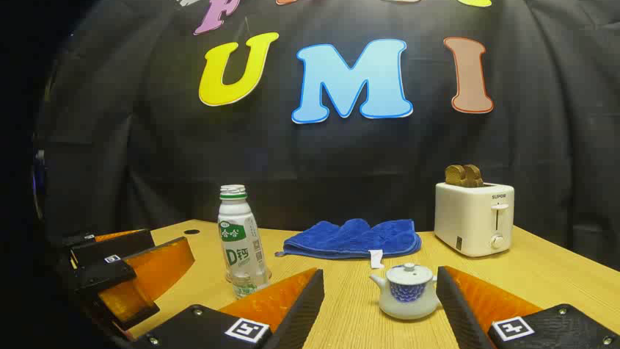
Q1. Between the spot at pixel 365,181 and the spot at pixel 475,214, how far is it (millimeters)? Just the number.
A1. 346

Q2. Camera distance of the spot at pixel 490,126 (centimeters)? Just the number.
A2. 54.1

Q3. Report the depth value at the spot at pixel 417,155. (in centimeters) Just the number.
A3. 61.3

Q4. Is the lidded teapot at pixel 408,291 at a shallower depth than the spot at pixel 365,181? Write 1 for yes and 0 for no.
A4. 1

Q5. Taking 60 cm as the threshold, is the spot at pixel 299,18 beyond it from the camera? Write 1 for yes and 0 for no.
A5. 1

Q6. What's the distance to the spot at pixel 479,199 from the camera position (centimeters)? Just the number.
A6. 35.0

